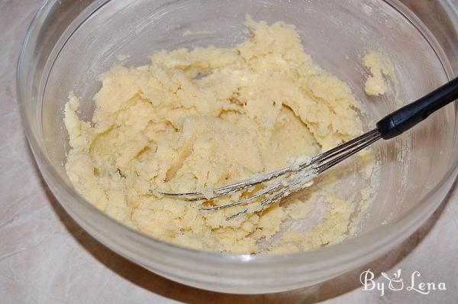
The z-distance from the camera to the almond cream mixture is 45.7 centimetres.
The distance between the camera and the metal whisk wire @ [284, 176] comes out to 45.5 centimetres.
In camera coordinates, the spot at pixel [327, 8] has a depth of 48.5 centimetres.
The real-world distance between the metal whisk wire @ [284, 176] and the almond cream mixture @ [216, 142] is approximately 4.4 centimetres.
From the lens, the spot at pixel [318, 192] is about 47.0 centimetres away.
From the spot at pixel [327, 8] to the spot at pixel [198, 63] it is 8.8 centimetres.
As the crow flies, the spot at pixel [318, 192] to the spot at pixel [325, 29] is 10.4 centimetres.
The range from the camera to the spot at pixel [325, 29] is 49.1 centimetres.
